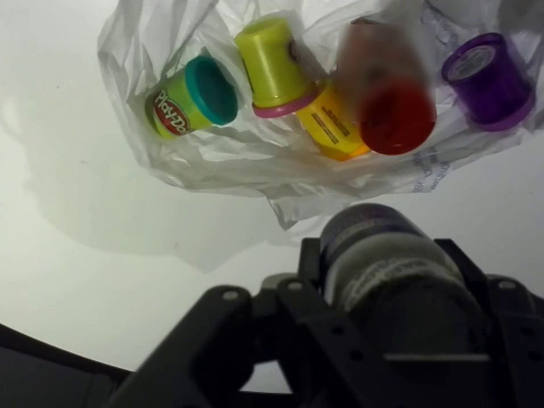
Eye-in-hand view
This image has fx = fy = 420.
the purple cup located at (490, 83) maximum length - 6.3 cm
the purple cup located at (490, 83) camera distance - 29.7 cm
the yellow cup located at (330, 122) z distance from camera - 30.6 cm
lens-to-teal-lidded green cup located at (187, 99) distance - 28.6 cm
